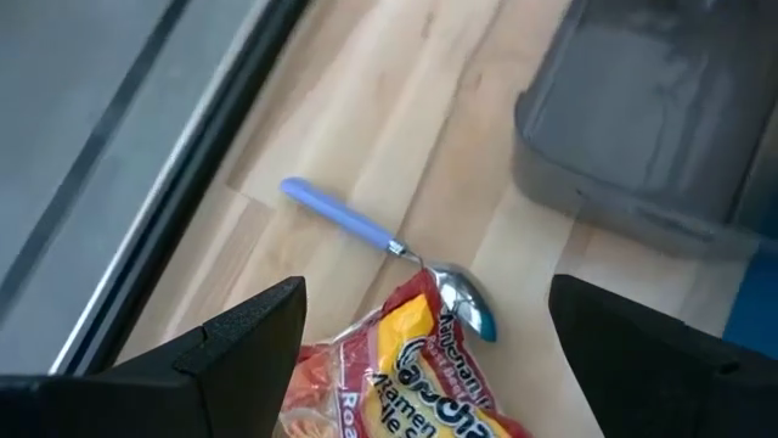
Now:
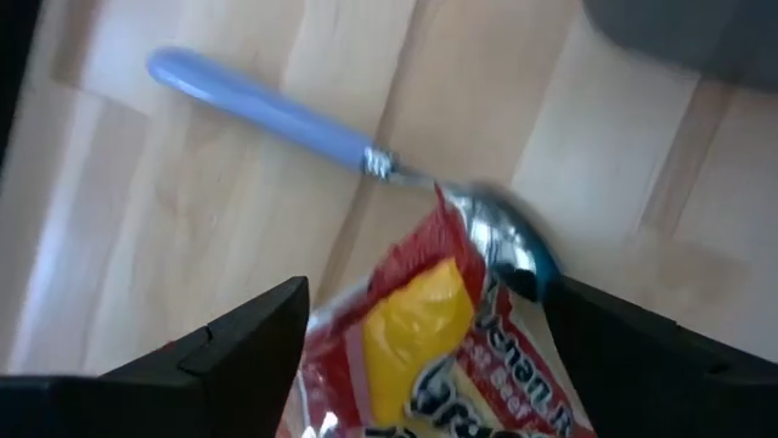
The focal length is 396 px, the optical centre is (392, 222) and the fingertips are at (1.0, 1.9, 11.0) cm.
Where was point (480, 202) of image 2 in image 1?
[451, 276]
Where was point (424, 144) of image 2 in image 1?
[424, 240]
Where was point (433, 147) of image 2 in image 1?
[428, 242]
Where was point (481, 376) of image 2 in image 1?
[439, 370]
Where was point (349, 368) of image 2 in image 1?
[368, 345]
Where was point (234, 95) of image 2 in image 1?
[322, 204]
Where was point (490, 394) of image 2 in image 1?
[443, 380]
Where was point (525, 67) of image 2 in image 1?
[482, 204]
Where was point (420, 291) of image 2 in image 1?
[406, 310]
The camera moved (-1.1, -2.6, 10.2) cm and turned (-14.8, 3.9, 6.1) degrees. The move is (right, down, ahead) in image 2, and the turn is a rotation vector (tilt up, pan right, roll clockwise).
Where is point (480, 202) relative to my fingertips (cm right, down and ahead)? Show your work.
Match in image 1: (451, 276)
Lens distortion: small
Without the rotation = (451, 276) rotated by (14.8, -3.9, -6.1) degrees = (423, 168)
Disparity in x = 423 − 480 = -57 px
Pixels from centre = 423 − 392 = 31 px
Depth = (focal length × move right − pixels from centre × move ahead) / disparity = (396 × (-1.1) − 31 × 10.2) / (-57) = (-435.6 − 316.2) / (-57) = -751.8 / (-57) = 13.2 cm
Right of the camera = (x − centre x) × depth / focal length = (480 − 392) × 13.2 / 396 = 2.9 cm
Down from the camera = (y − centre y) × depth / focal length = (202 − 222) × 13.2 / 396 = -0.7 cm
From the fingertips = (right, down, depth) − fingertips = (2.9, -0.7, 13.2) − (1.0, 1.9, 11.0) = (1.9, -2.6, 2.2) cm
If I closed now, would that point be between the fingertips? no
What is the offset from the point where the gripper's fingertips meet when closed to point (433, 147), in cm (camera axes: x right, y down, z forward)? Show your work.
Match in image 1: (428, 242)
Lens distortion: small
Without the rotation = (428, 242) rotated by (14.8, -3.9, -6.1) degrees = (398, 136)
Disparity in x = 398 − 433 = -35 px
Pixels from centre = 398 − 392 = 6 px
Depth = (focal length × move right − pixels from centre × move ahead) / disparity = (396 × (-1.1) − 6 × 10.2) / (-35) = (-435.6 − 61.2) / (-35) = -496.8 / (-35) = 14.2 cm
Right of the camera = (x − centre x) × depth / focal length = (433 − 392) × 14.2 / 396 = 1.5 cm
Down from the camera = (y − centre y) × depth / focal length = (147 − 222) × 14.2 / 396 = -2.7 cm
From the fingertips = (right, down, depth) − fingertips = (1.5, -2.7, 14.2) − (1.0, 1.9, 11.0) = (0.5, -4.6, 3.2) cm
If I closed now, would that point be between the fingertips? no
